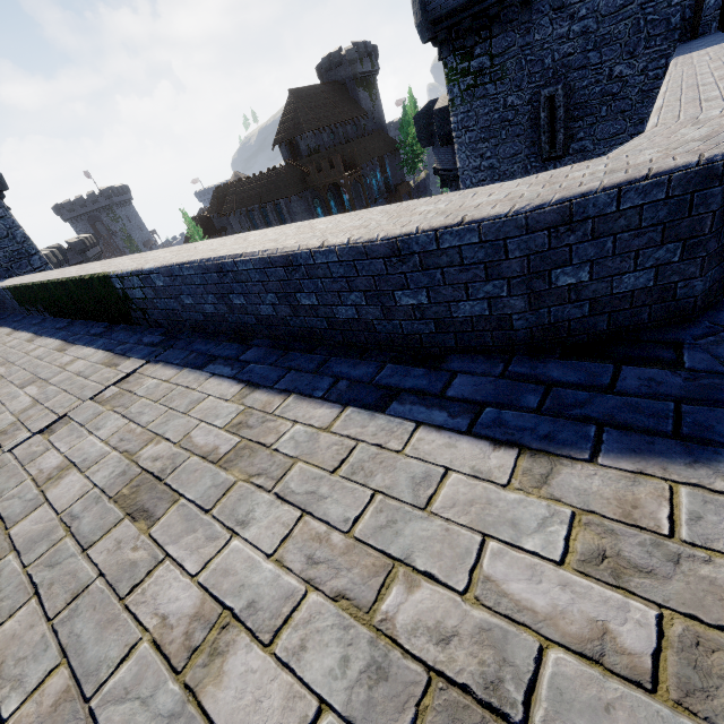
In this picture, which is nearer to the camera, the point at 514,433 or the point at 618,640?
the point at 618,640

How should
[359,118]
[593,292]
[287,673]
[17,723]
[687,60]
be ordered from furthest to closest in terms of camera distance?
[359,118], [687,60], [593,292], [17,723], [287,673]

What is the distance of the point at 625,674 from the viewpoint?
117cm

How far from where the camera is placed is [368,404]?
8.93ft

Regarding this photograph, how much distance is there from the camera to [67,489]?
9.69ft

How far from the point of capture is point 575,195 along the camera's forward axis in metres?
2.08

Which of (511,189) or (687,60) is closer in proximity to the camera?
(511,189)

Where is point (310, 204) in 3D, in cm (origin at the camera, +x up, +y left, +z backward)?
(2035, 664, -4669)

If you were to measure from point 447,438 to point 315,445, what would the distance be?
35.3 inches

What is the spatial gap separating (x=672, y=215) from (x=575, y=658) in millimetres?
2264

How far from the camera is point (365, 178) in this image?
182 feet

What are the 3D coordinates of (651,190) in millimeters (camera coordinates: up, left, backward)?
(945, -1594, -1996)

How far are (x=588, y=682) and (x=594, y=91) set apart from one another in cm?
1751

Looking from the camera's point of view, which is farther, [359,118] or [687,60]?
[359,118]

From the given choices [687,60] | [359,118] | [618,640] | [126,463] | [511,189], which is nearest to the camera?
[618,640]

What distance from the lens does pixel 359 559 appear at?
1.74 meters

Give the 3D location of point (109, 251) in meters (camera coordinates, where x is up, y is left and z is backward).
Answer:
(22.34, 51.20, -73.31)

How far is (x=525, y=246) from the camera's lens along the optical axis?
7.34 ft

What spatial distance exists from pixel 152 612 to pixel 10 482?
2567mm

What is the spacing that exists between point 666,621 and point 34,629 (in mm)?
2948

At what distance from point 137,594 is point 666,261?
3.57m

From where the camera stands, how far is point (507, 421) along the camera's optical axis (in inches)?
84.9

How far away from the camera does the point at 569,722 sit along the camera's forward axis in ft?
3.61
